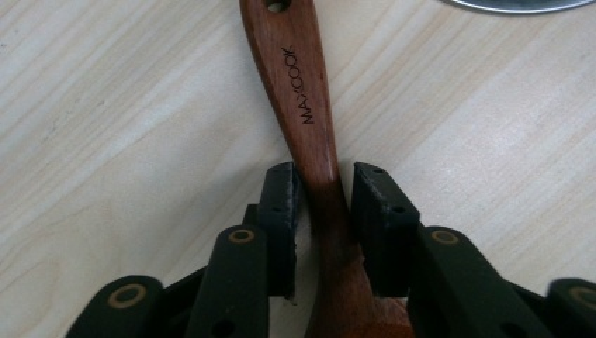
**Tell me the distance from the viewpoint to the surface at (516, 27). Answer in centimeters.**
Approx. 10.8 centimeters.

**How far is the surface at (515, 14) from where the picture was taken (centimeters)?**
Approx. 10.8 centimeters.

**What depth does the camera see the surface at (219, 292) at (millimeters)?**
Approx. 53 millimeters.

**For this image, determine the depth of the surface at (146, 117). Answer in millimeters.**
Approx. 110 millimeters.

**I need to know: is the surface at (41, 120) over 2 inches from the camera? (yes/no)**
Yes.

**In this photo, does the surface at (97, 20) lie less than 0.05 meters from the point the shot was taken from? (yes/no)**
No.

